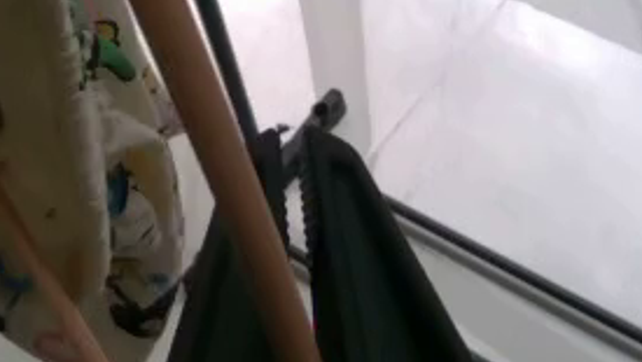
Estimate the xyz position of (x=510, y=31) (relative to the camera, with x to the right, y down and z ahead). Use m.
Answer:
(0.310, -0.250, 1.303)

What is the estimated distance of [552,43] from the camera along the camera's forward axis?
1285mm

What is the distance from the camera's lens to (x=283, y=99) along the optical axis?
1.278m

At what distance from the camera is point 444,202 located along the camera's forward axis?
1.170 m

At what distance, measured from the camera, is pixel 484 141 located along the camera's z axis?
3.973 feet

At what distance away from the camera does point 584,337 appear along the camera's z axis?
1.063 metres

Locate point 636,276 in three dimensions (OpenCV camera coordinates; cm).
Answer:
(42.7, 13.1, 109.6)

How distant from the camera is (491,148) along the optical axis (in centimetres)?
120.6

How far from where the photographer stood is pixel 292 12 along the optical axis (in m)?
1.362

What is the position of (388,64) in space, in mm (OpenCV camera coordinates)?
(109, -197, 1294)

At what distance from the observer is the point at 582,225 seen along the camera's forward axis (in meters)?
1.136

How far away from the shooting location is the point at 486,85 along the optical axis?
125.8 cm
